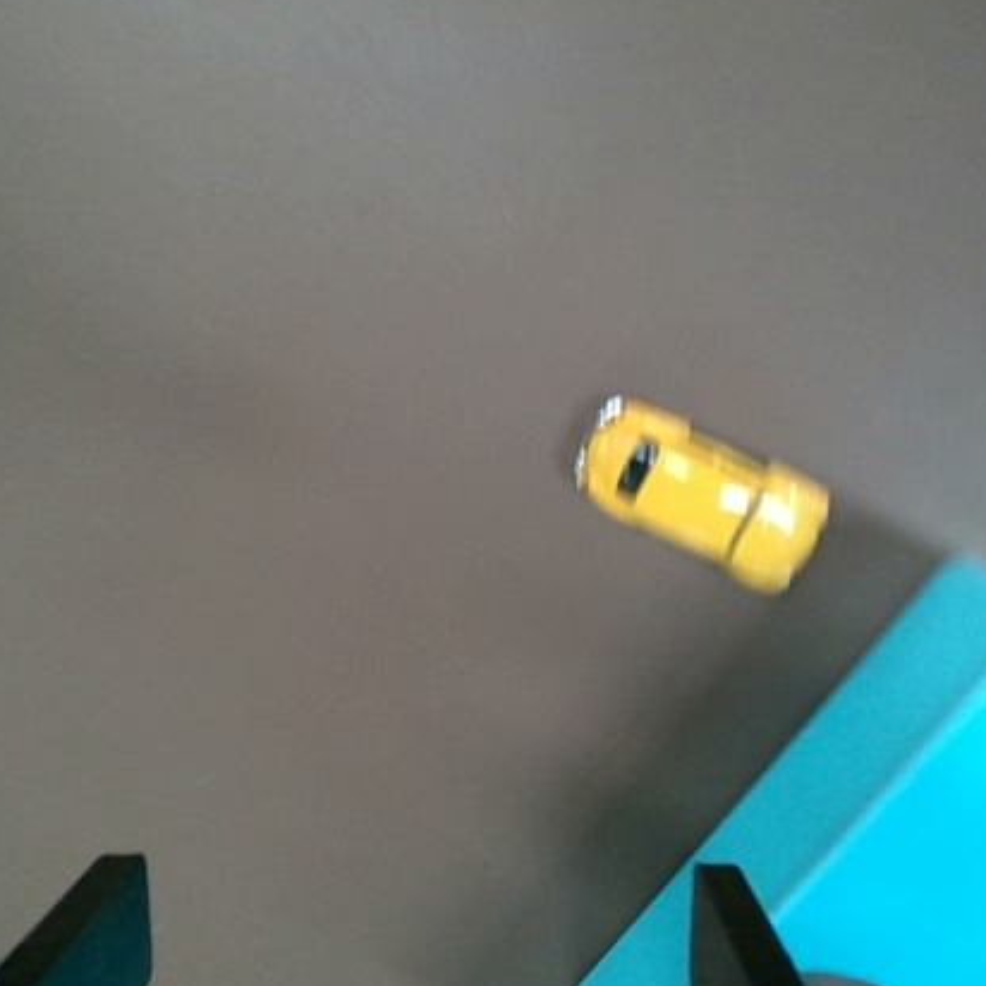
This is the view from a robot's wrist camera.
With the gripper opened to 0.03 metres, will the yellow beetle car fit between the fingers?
No.
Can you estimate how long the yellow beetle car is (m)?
Roughly 0.106 metres.
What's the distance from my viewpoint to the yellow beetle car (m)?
Roughly 0.379 metres.
